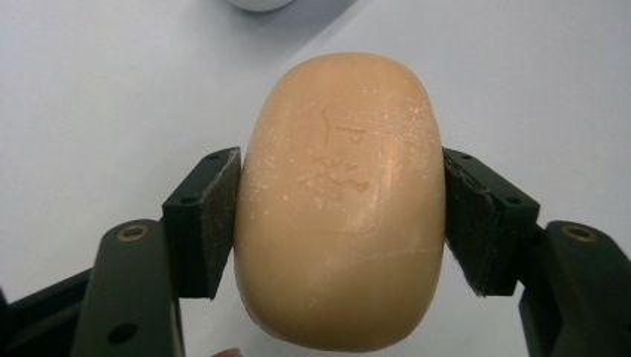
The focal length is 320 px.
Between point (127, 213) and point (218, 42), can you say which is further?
point (218, 42)

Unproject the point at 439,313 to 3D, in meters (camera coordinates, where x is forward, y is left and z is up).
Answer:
(0.181, -0.070, -0.076)

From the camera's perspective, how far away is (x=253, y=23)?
9.22 inches

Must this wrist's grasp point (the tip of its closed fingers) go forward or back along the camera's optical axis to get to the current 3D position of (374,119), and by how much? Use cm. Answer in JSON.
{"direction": "back", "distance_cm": 2.3}

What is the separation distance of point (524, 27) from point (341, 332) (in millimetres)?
267

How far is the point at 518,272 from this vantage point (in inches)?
2.95

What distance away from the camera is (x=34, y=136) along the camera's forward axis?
20.3cm

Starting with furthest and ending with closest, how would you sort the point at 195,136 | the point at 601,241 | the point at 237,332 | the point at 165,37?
the point at 165,37
the point at 195,136
the point at 237,332
the point at 601,241

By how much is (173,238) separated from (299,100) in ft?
0.159

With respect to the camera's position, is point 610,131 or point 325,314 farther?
point 610,131

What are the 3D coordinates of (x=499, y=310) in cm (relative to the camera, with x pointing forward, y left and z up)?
(18.2, -10.4, -7.5)

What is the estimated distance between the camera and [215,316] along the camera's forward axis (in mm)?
177

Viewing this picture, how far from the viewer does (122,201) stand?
0.636 feet

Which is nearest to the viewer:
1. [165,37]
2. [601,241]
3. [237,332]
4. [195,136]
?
[601,241]

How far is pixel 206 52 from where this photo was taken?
0.225 metres

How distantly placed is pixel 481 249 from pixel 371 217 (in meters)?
0.028

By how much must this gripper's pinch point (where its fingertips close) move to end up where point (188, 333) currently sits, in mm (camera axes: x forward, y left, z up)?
(66, 74, -89)

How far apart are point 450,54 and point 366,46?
0.060m

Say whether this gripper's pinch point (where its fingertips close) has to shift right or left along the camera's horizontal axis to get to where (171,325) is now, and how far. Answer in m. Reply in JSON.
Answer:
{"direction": "left", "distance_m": 0.027}

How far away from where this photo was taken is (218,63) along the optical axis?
22.3 centimetres

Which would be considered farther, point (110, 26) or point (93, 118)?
point (110, 26)

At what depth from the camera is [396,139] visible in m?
0.083

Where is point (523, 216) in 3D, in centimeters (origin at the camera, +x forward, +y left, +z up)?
(7.0, -4.5, -0.8)

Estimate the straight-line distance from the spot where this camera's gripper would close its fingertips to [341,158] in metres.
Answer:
0.028

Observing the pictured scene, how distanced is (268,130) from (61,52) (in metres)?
0.222

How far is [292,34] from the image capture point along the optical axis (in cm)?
23.2
